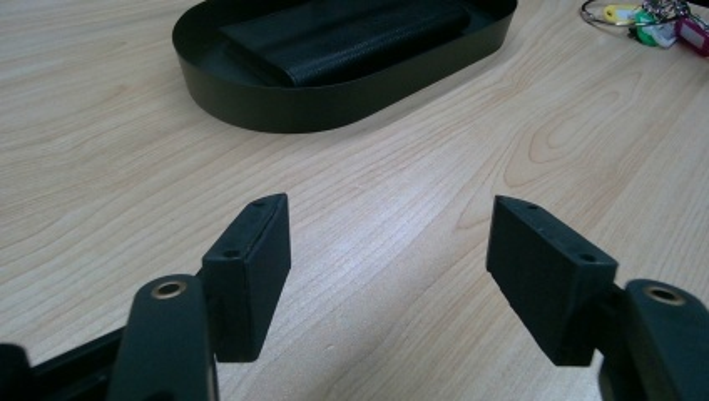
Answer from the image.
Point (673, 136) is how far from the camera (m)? 0.240 metres
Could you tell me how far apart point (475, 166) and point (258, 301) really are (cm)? 16.7 centimetres
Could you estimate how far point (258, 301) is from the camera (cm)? 7.4 centimetres
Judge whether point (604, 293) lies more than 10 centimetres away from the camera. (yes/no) No
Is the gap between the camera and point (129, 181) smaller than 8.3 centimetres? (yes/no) No
